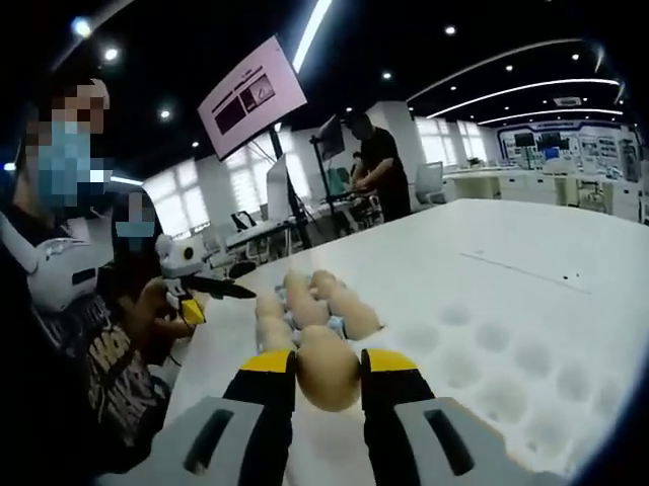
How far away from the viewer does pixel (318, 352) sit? 4.2in
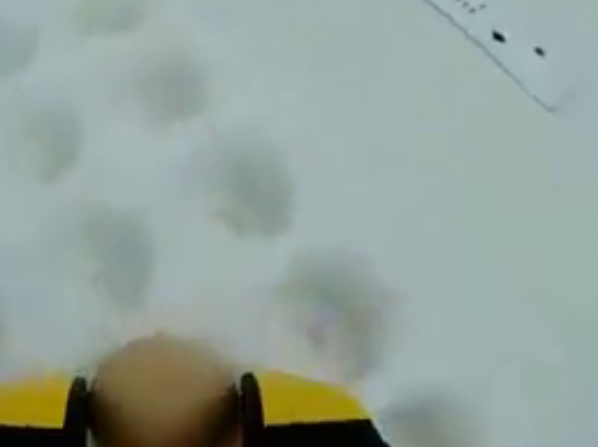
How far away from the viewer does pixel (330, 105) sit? 9.1in
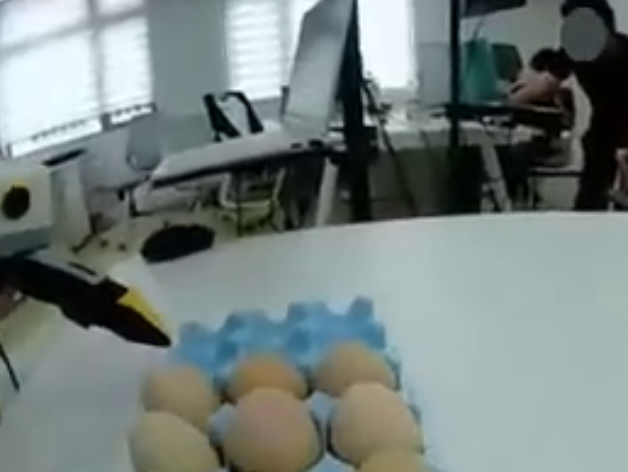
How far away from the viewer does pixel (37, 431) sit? 12.6in
